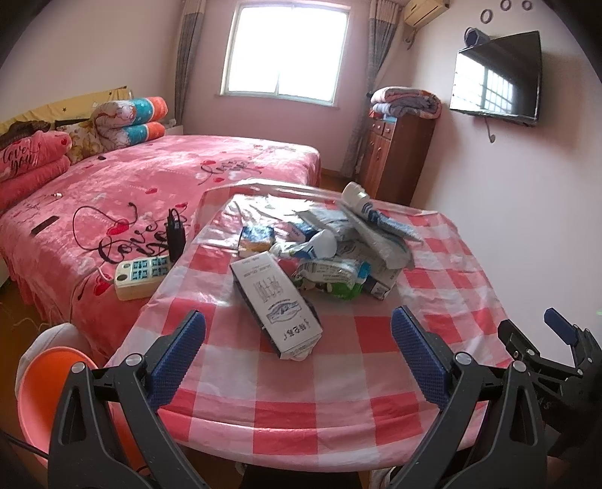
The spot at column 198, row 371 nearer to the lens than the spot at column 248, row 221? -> Yes
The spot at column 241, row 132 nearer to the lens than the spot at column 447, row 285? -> No
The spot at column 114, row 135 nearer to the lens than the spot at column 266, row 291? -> No
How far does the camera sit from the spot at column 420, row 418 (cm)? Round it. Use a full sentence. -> Relative to the camera, the spot at column 420, row 418 sits at a depth of 17cm.
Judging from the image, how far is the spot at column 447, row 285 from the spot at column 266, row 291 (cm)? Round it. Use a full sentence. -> Going straight from the spot at column 447, row 285 to the spot at column 266, row 291 covers 32cm.
